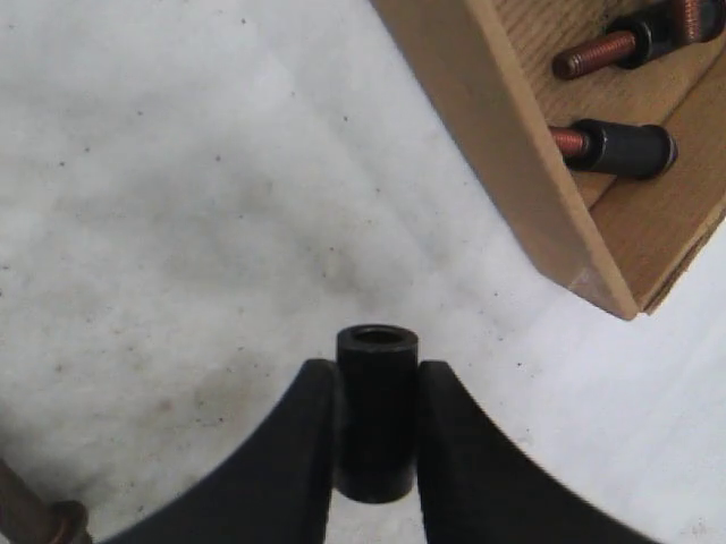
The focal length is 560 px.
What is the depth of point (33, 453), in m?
0.134
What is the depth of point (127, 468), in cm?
14.8
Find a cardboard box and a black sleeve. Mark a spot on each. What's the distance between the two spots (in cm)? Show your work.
Cardboard box: at (511, 149), depth ≈ 15.3 cm
Black sleeve: at (377, 414), depth ≈ 10.7 cm
Offset across the image ≈ 7.0 cm
Depth offset = 15.3 - 10.7 = 4.6 cm
Total distance = sqrt(offset across the image^2 + depth offset^2) = sqrt(7.0^2 + 4.6^2) = 8.4 cm
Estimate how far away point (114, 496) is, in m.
0.149
